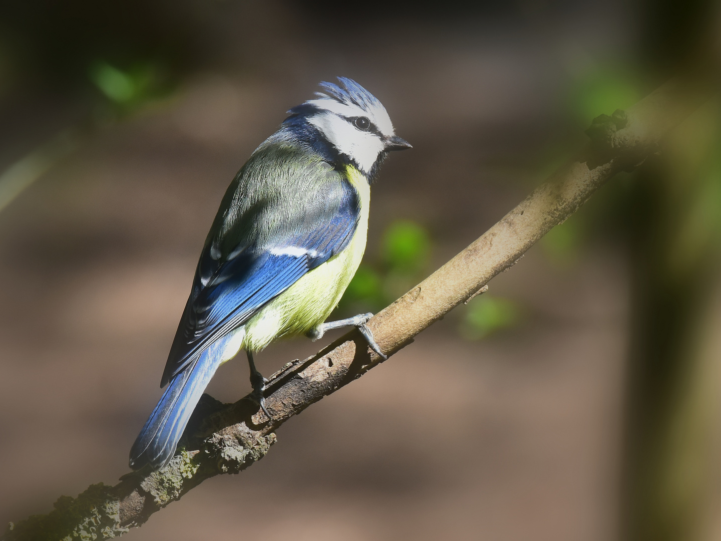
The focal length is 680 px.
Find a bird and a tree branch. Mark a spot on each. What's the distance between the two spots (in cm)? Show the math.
Bird: pixel (277, 253), depth ≈ 18.0 cm
Tree branch: pixel (350, 351), depth ≈ 16.4 cm
Offset in the image plane ≈ 3.1 cm
Depth offset = 18.0 - 16.4 = 1.6 cm
Distance = sqrt(offset in the image plane^2 + depth offset^2) = sqrt(3.1^2 + 1.6^2) = 3.5 cm
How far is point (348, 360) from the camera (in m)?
0.163
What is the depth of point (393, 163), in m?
0.197
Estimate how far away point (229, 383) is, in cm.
18.9
